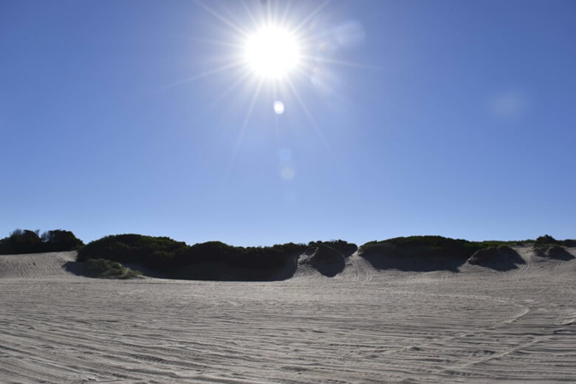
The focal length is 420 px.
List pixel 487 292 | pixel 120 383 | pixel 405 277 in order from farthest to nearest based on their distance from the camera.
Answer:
pixel 405 277, pixel 487 292, pixel 120 383

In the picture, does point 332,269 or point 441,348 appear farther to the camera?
point 332,269

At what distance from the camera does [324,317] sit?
8.30 meters

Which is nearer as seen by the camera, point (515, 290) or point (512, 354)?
point (512, 354)

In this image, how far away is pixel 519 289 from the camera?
15.0 metres

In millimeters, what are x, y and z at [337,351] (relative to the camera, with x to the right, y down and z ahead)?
(626, 2000, 5246)

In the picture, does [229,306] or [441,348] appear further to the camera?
[229,306]

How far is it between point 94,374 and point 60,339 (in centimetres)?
214

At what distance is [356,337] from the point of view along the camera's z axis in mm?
6137

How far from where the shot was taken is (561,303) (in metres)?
10.2

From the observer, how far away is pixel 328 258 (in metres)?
29.0

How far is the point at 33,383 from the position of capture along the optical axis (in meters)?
3.78

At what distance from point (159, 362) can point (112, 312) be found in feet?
16.4

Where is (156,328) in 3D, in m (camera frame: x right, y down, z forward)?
(-2.17, 2.26, 6.89)

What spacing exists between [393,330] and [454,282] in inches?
618

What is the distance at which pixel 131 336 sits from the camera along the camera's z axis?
6180mm

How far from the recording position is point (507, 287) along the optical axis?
53.3 ft

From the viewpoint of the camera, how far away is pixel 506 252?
86.6ft

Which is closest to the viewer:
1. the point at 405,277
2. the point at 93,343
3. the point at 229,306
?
the point at 93,343

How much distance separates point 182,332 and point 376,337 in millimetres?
2998

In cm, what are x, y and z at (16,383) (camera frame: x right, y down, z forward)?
(-246, 174, 379)

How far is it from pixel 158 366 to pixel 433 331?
4.30m

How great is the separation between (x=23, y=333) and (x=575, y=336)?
806 centimetres
